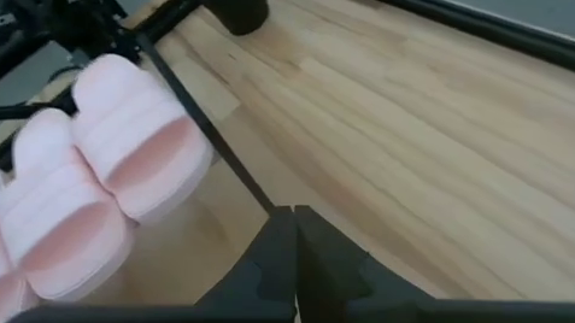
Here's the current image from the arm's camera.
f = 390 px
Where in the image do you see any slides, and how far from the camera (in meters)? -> (135, 144), 0.307 m
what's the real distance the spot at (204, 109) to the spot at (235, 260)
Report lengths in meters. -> 0.259 m
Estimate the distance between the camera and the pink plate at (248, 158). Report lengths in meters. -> no pink plate in view
